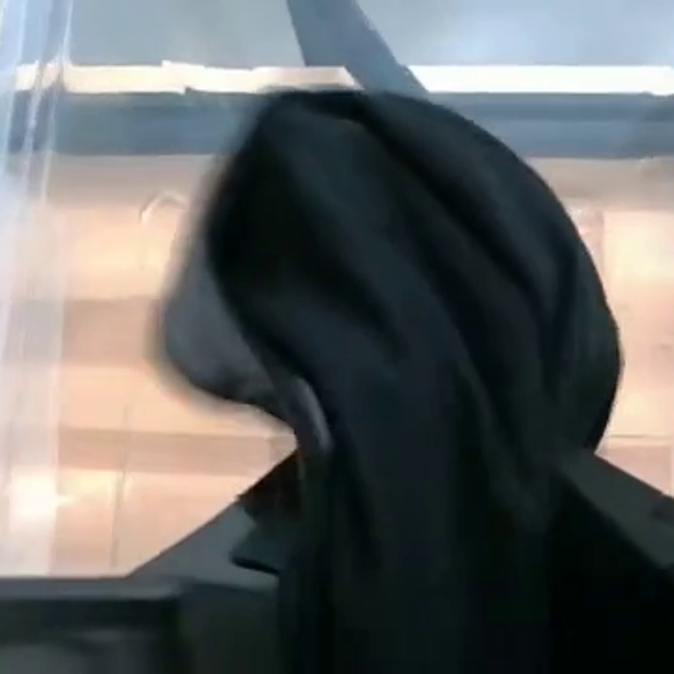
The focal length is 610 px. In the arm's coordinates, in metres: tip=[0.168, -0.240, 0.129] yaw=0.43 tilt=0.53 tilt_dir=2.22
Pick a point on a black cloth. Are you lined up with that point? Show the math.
Black cloth: pixel (407, 337)
Spot straight below the gripper: (436, 440)
Gap right in the image ≈ -0.003 m
Gap up in the image ≈ 0.015 m
Image right, in the arm's axes = (cos(yaw), sin(yaw)) = (cos(0.43), sin(0.43)) = (0.909, 0.417)
Image up, in the arm's axes = (-sin(yaw), cos(yaw)) = (-0.417, 0.909)
Move = gap right * image right + gap up * image up = -0.003 * (0.909, 0.417) + 0.015 * (-0.417, 0.909) = (-0.009, 0.012) m
Target = tip + move = (0.168, -0.240) + (-0.009, 0.012) = (0.159, -0.228) m
Length of the move = sqrt((-0.009)^2 + 0.012^2) = 0.015 m
Lined up (within 0.02 m)? 0.015 < 0.02, so yes
